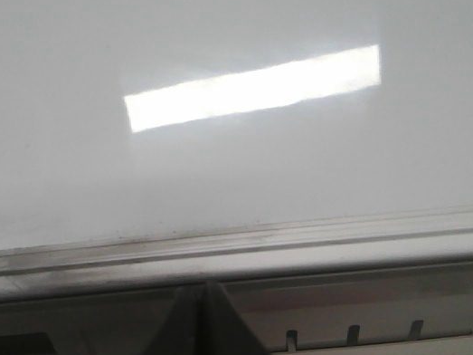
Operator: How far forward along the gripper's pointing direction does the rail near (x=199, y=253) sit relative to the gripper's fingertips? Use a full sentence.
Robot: The approach depth from the fingertips to the rail near (x=199, y=253) is about 6.2 cm.
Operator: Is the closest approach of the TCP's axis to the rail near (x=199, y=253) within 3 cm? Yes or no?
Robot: Yes
